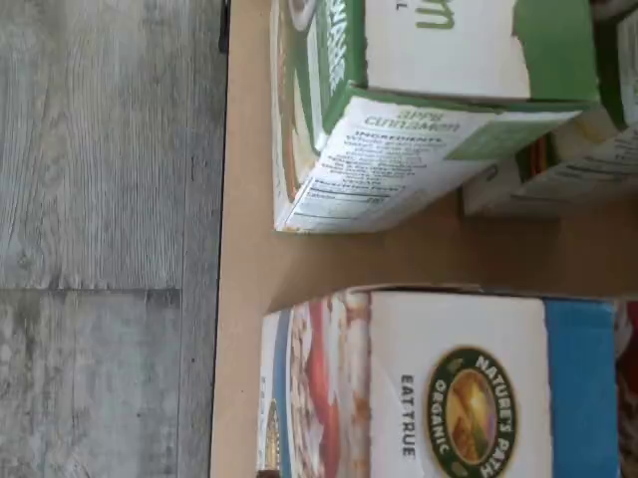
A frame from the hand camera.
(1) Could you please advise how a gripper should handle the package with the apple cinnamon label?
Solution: Grip it gently by two opposite sides so the thin cardboard isn't crushed.
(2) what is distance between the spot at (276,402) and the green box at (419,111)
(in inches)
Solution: 5.3
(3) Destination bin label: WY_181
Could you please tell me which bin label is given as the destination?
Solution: The destination bin label is WY_181.
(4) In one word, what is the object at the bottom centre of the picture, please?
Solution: Box
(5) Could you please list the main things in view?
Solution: Food boxes, a brown surface, grey wood-look flooring
